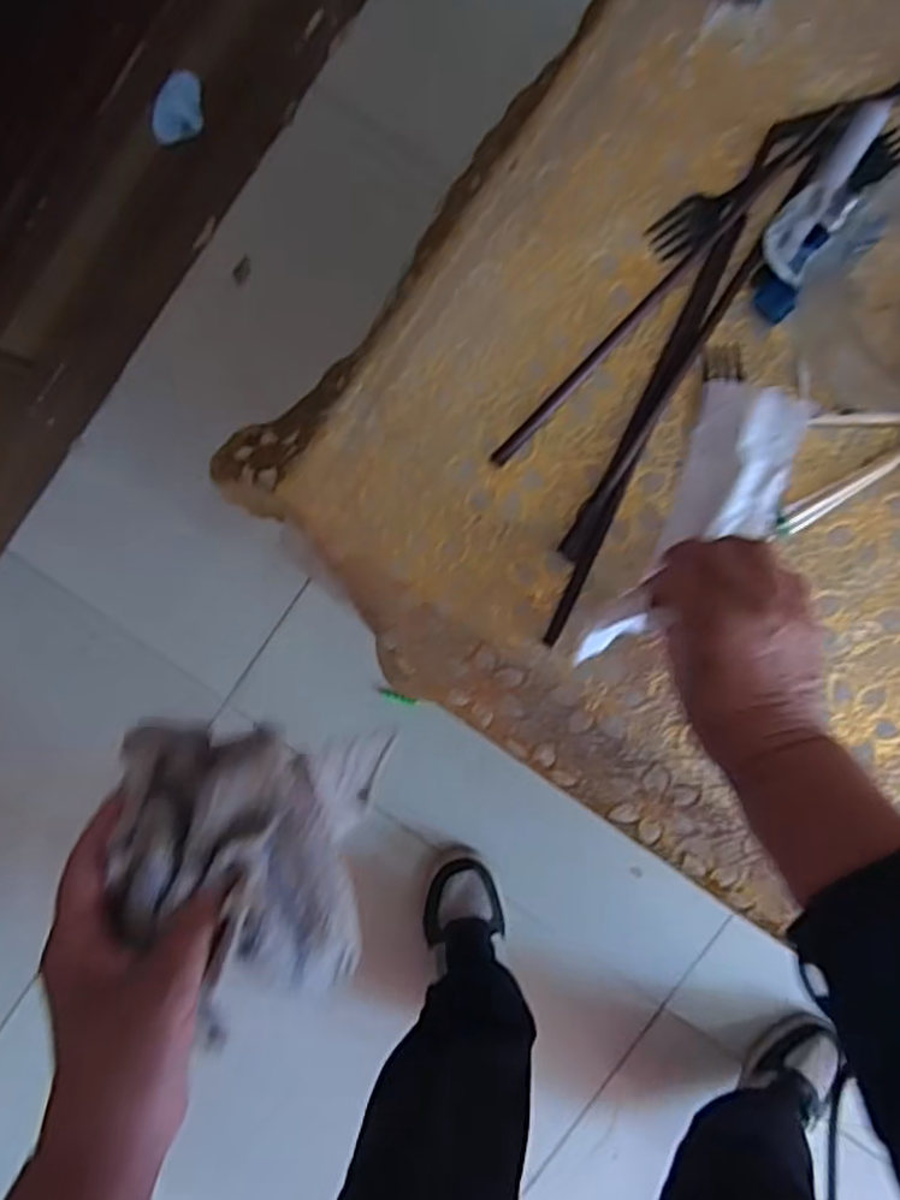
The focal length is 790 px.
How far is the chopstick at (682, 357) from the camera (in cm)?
42.4
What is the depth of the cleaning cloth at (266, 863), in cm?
33.7
